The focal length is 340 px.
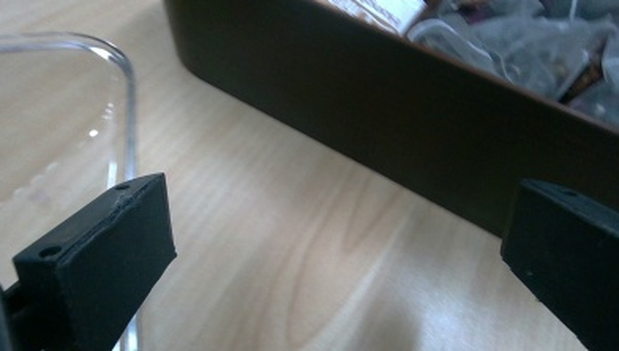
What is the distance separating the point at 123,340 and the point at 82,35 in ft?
0.534

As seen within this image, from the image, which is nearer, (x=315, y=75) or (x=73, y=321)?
(x=73, y=321)

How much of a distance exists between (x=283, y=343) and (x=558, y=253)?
82 millimetres

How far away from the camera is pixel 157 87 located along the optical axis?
16.7cm

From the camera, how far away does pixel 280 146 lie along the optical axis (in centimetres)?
15.5

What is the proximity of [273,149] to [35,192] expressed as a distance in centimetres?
9.6

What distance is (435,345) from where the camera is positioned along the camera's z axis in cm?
11.6

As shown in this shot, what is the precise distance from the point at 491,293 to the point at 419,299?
1.13 inches

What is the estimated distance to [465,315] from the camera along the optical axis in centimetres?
12.2

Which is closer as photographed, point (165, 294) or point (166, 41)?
point (165, 294)

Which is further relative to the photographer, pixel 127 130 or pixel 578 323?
pixel 127 130

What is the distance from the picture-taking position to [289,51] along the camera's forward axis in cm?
12.8

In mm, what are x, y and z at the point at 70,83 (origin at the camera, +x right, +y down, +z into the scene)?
(-117, -45, 163)

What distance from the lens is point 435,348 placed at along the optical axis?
0.115 metres

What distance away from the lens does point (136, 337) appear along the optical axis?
0.352 feet

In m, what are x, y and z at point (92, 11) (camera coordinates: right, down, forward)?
(-0.126, -0.095, 0.194)

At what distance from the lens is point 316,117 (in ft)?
0.481

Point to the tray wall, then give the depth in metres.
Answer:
(365, 122), 0.133 metres
